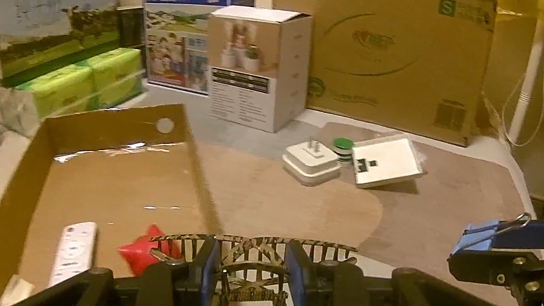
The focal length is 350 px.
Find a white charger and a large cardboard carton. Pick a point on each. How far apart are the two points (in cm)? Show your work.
White charger: pixel (309, 162), depth ~ 44.1 cm
Large cardboard carton: pixel (400, 44), depth ~ 52.6 cm
Difference in the image plane ~ 26.1 cm
Depth difference = 52.6 - 44.1 = 8.5 cm
Distance = sqrt(difference in the image plane**2 + depth difference**2) = sqrt(26.1**2 + 8.5**2) = 27.4 cm
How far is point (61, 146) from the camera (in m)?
0.463
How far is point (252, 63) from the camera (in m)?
0.524
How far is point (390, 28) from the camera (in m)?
0.520
